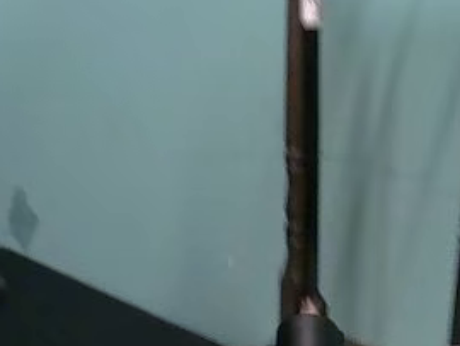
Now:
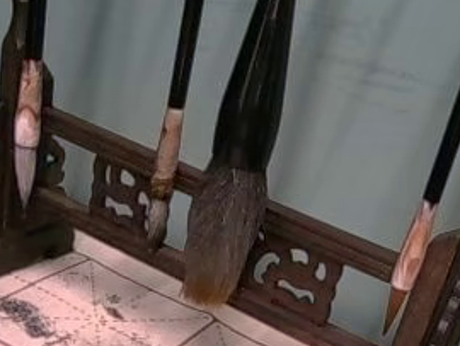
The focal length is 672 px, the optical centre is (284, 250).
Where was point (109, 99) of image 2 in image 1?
[371, 288]
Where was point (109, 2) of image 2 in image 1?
[364, 200]
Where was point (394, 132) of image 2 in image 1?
out of view
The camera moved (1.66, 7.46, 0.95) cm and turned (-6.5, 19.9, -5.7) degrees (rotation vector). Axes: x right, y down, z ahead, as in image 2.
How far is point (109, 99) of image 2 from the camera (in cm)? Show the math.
Same point in image 1: (371, 288)
Lens distortion: small
With the camera's turn undone = (371, 288) rotated by (6.5, -19.9, 5.7) degrees = (134, 208)
Parallax in y = 208 - 99 = 109 px
Pixels from centre = 208 - 250 = -42 px
Depth = (focal length · move down - pixels from centre · move ahead) / parallax = (672 · 7.46 - (-42) · 0.95) / 109 = (5013.12 - (-39.9)) / 109 = 5053.02 / 109 = 46.4 cm
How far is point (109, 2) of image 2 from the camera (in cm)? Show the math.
Same point in image 1: (364, 200)
Lens distortion: small
With the camera's turn undone = (364, 200) rotated by (6.5, -19.9, 5.7) degrees = (136, 117)
Parallax in y = 117 - 2 = 115 px
Pixels from centre = 117 - 250 = -133 px
Depth = (focal length · move down - pixels from centre · move ahead) / parallax = (672 · 7.46 - (-133) · 0.95) / 115 = (5013.12 - (-126.35)) / 115 = 5139.47 / 115 = 44.7 cm
